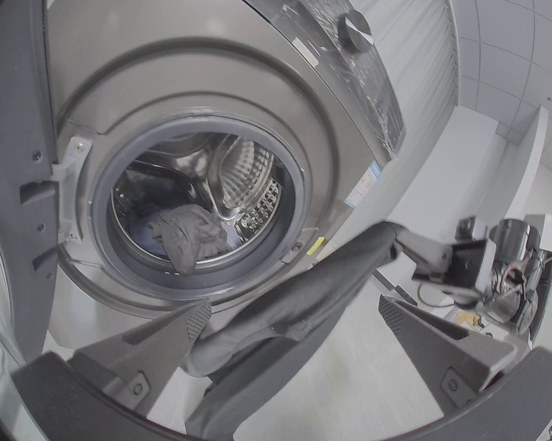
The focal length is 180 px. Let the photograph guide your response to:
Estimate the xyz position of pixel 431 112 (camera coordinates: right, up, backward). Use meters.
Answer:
(1.663, 1.159, -1.281)

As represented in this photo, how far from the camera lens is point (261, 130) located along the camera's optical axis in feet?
0.64

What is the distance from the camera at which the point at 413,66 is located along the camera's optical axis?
2.637 ft

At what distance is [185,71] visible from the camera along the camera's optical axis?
4.97 inches

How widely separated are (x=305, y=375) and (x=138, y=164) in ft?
3.00

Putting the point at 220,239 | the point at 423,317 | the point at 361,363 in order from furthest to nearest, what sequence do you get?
the point at 361,363, the point at 220,239, the point at 423,317

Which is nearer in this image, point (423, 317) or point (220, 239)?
point (423, 317)

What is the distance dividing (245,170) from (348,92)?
41.9 cm

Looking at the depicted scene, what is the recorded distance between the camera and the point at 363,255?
14.7 centimetres

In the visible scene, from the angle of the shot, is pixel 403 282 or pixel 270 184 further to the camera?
pixel 403 282

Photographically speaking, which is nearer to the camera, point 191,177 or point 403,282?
point 191,177

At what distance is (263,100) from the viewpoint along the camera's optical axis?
17.9cm

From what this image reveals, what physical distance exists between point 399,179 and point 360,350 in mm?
1744

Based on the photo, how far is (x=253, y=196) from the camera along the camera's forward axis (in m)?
0.62

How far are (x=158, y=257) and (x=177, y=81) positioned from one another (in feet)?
1.03

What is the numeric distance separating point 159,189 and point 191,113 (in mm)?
396

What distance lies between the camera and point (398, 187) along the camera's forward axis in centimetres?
178.2

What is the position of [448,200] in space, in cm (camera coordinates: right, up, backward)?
(217.1, 22.4, -163.7)

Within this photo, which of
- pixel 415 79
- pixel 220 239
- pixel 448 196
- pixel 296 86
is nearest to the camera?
pixel 296 86

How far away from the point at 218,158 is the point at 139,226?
27.5 centimetres

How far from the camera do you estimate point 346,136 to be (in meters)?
0.25

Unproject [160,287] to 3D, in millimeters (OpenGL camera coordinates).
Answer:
(-202, -118, -274)

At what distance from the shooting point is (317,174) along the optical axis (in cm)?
29.0
